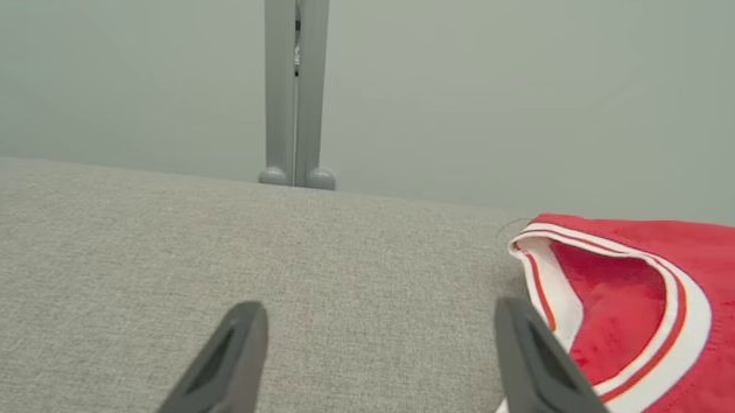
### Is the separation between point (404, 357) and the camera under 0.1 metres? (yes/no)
No.

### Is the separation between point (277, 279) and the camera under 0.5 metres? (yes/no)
Yes.

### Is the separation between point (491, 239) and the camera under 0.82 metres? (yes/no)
Yes.

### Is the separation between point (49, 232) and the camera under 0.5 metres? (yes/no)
Yes.

